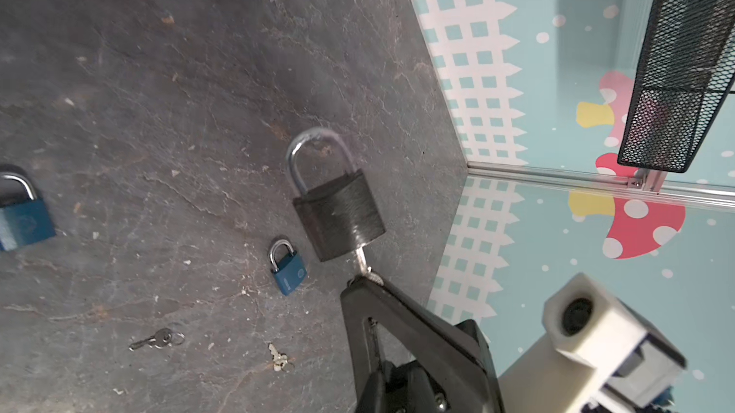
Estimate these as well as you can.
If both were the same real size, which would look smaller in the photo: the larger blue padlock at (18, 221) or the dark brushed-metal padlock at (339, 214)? the larger blue padlock
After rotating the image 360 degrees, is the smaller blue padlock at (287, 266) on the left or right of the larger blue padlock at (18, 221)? right
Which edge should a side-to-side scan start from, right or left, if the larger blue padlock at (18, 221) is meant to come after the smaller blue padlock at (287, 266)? right
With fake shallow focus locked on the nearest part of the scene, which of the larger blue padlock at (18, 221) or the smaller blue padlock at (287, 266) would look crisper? the larger blue padlock
